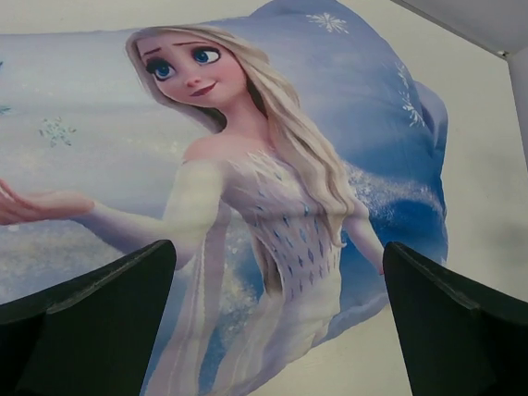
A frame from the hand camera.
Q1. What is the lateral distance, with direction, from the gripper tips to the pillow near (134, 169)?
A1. 8.1cm left

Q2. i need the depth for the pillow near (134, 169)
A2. 19.2cm

